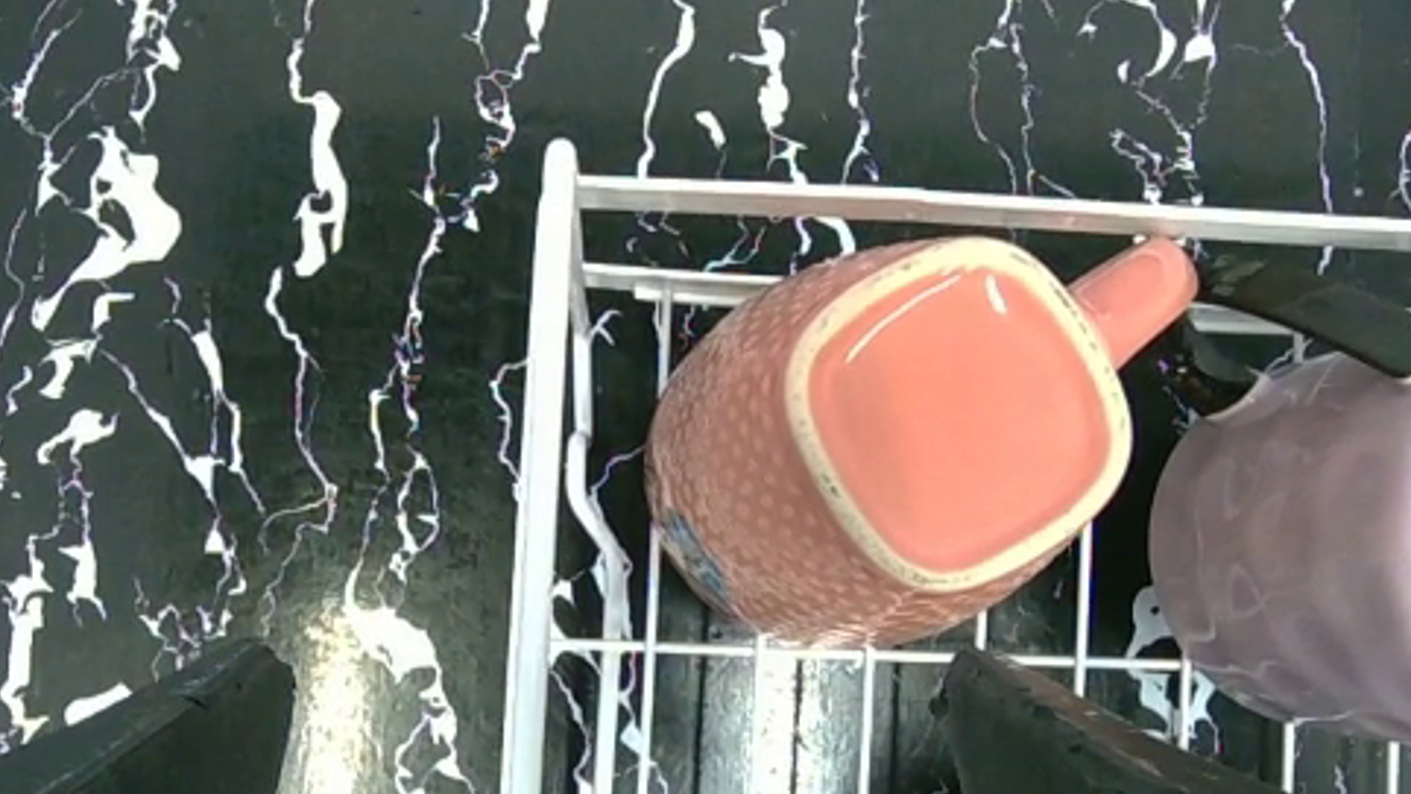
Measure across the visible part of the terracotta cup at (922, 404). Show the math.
Physical span ≈ 6.4 cm
Edge pixels: (922, 244), (922, 637)
Apparent span = 637 - 244 = 393 px
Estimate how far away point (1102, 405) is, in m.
0.17
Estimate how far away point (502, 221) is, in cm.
31.9
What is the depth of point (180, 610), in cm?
30.9
